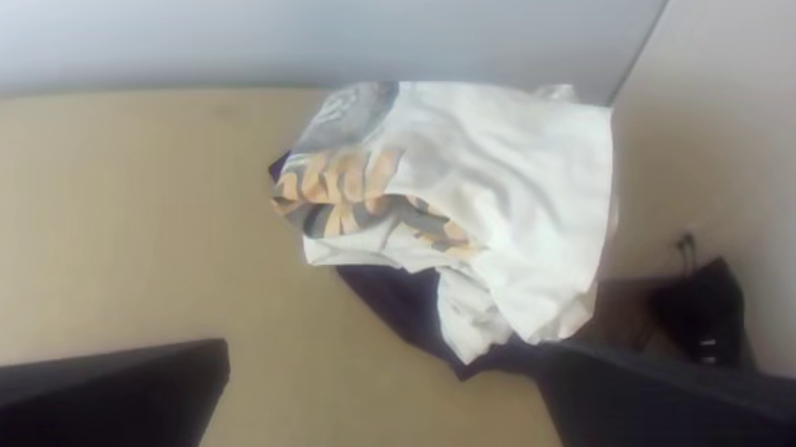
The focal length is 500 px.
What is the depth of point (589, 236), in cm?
30.8
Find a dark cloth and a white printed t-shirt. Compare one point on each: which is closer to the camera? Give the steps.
Dark cloth: at (407, 308), depth ≈ 41.1 cm
White printed t-shirt: at (515, 172), depth ≈ 34.5 cm
Comparison: 34.5 < 41.1
Answer: white printed t-shirt
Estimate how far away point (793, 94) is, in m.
0.788
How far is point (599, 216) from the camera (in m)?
0.310
